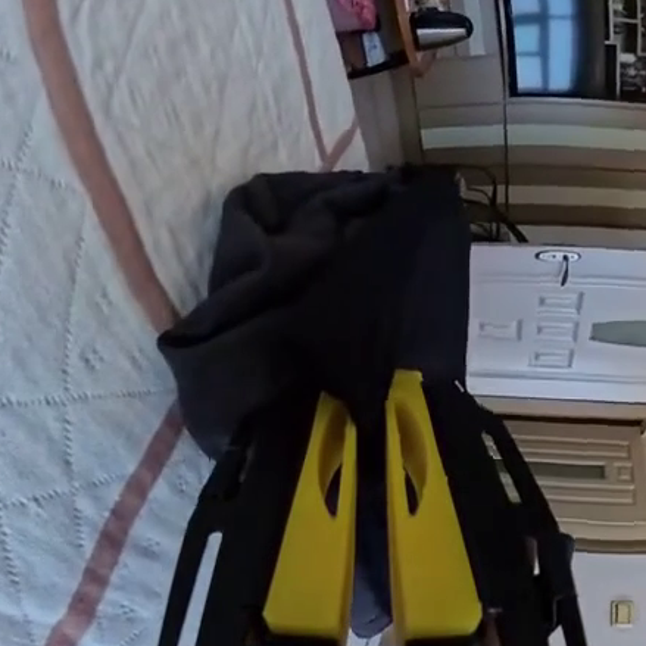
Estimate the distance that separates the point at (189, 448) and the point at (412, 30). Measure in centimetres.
190.4

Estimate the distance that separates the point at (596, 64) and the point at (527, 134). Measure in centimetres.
82.3

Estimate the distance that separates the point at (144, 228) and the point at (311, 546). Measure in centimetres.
14.7

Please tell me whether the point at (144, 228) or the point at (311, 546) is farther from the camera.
point at (144, 228)

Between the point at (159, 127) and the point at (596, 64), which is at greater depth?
point at (596, 64)

